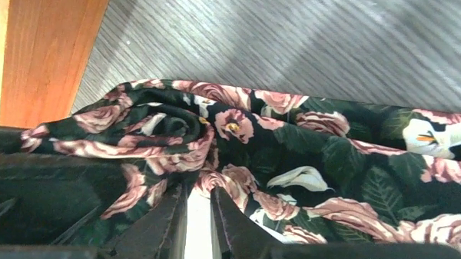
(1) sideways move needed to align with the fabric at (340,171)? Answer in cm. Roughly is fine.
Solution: I'd say 5 cm to the right.
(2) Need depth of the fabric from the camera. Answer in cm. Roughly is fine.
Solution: 11 cm or so.
